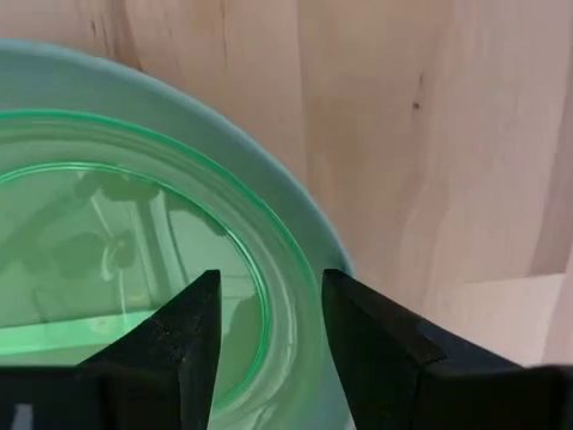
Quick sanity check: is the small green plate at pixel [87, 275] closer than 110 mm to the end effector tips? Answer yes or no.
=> yes
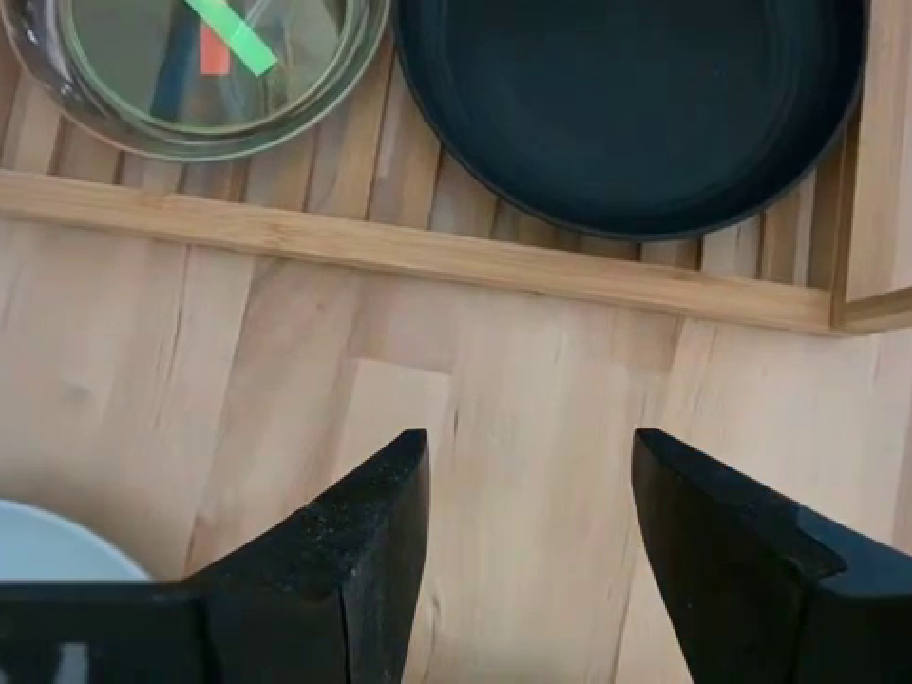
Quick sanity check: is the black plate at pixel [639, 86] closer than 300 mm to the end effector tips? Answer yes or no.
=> yes
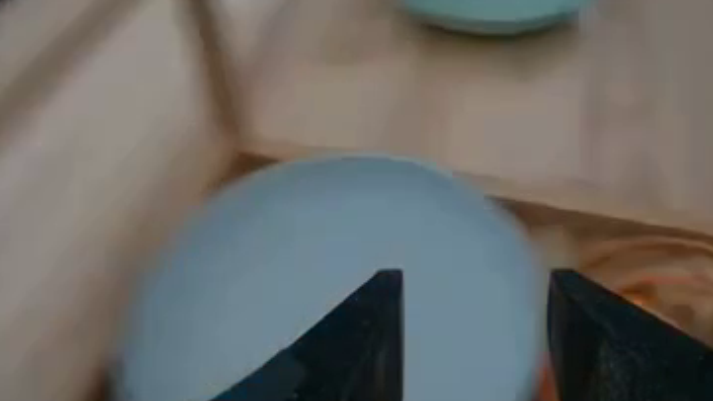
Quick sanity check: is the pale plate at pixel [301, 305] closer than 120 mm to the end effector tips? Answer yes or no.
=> no
